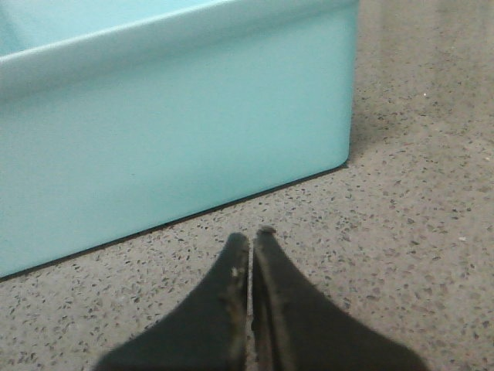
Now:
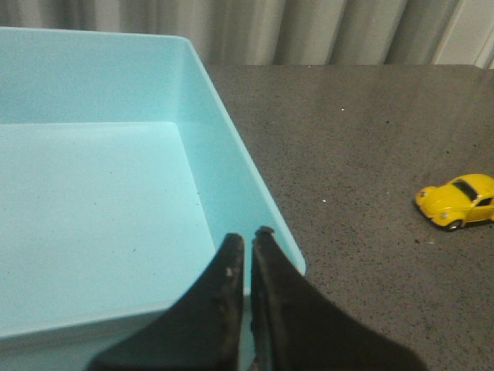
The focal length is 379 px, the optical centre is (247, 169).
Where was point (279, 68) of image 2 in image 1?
out of view
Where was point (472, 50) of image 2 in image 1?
out of view
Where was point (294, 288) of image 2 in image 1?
on the gripper
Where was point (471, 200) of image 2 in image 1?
out of view
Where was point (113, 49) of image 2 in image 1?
out of view
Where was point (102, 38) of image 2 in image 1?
out of view
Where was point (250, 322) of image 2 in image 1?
on the gripper
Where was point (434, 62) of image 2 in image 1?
out of view
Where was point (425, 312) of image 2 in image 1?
out of view
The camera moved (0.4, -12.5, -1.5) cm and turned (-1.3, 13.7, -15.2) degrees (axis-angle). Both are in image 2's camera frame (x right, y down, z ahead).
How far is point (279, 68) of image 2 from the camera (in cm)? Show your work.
Match in image 1: out of view, so can't triangulate
Depth ≈ 64.4 cm
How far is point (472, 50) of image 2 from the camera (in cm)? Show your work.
Match in image 1: out of view, so can't triangulate
Depth ≈ 81.3 cm
